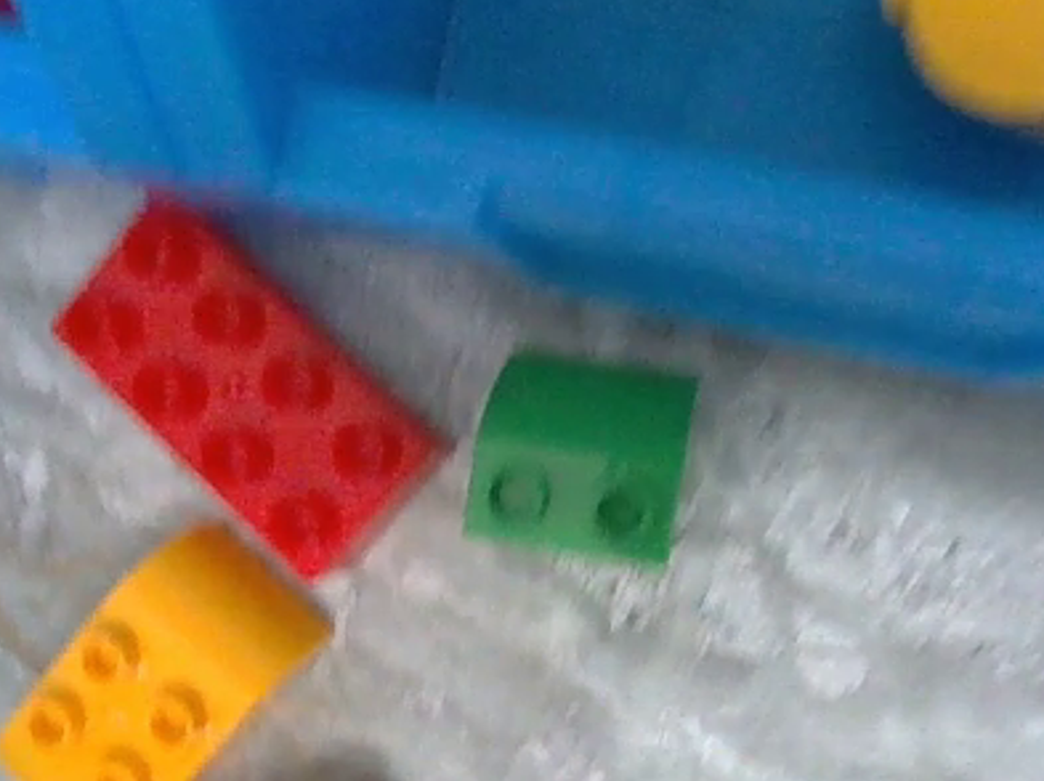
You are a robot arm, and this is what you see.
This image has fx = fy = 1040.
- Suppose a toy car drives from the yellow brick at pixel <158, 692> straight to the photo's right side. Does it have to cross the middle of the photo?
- Yes.
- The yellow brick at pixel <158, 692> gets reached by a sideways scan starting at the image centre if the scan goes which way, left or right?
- Left.
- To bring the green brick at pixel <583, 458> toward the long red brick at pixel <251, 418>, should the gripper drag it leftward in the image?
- Yes.
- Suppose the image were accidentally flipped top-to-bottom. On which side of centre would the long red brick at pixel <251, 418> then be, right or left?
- Left.
